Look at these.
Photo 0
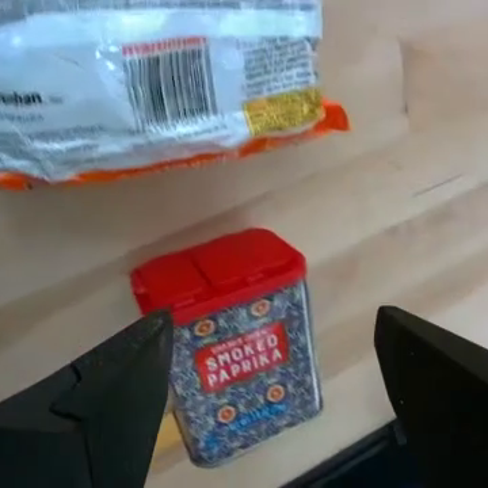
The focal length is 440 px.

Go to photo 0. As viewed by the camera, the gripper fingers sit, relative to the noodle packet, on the right.
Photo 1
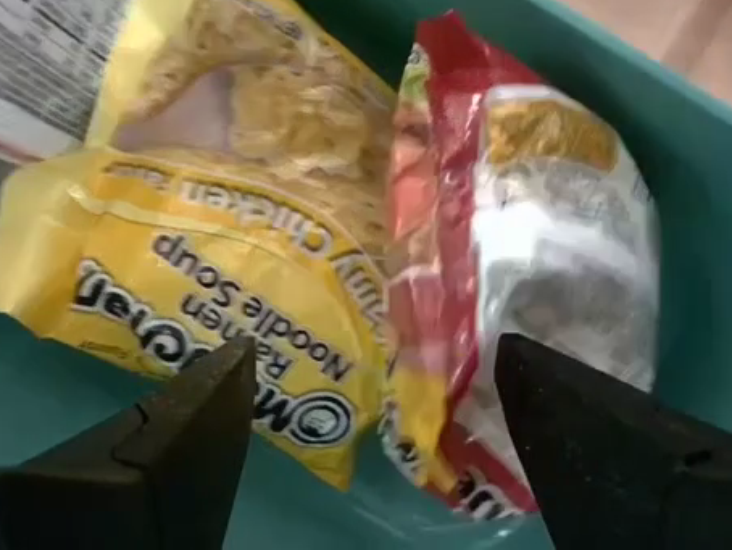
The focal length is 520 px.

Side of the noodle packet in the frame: left.
